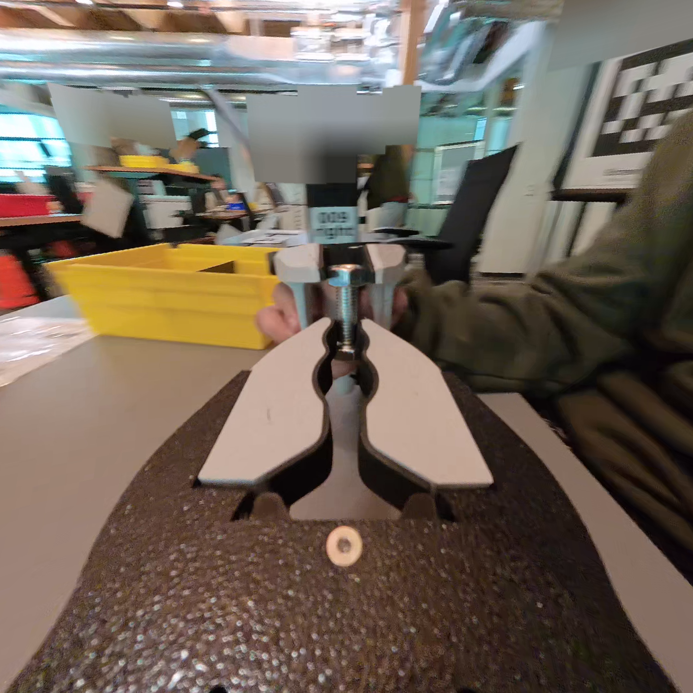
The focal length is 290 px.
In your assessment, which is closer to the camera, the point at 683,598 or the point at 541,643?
the point at 541,643

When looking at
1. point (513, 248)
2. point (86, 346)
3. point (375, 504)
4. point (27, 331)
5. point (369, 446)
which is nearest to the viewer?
point (369, 446)

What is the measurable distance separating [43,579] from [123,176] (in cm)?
364.6

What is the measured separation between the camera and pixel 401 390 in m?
0.086

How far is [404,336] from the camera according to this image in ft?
1.007

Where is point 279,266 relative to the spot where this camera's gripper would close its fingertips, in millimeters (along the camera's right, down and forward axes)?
(-34, -30, 6)

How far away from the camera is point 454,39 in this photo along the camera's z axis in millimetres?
3194

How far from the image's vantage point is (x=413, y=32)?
3.026 metres

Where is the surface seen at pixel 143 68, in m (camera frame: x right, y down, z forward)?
(-3.257, -4.456, 4.665)

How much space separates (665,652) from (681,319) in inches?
9.64

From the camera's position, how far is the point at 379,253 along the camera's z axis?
0.412 ft

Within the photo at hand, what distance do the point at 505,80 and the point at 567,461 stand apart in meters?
5.572

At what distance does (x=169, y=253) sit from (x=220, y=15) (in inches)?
217.64

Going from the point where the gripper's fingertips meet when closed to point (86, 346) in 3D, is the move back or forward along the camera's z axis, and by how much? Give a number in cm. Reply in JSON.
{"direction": "forward", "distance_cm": 24.5}

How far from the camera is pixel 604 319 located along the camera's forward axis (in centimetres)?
30.9

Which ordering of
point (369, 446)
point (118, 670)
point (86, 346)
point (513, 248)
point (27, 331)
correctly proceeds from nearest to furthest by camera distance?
point (118, 670) → point (369, 446) → point (86, 346) → point (27, 331) → point (513, 248)

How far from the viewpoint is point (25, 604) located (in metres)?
0.143

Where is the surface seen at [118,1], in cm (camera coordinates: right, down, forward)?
(-275.8, -417.4, 351.9)

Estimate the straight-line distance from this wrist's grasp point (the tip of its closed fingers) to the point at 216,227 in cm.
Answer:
479.7

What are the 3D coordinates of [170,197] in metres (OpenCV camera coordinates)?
(-2.420, -2.043, 3.999)

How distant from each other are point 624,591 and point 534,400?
8.84 inches

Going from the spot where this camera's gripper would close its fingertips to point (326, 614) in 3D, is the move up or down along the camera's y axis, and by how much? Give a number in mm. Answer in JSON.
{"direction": "down", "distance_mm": 49}

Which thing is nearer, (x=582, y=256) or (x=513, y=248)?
(x=582, y=256)

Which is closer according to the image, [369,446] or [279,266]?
[369,446]

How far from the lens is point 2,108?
4899mm

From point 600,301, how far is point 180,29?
6.871 metres

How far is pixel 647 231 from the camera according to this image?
264 millimetres
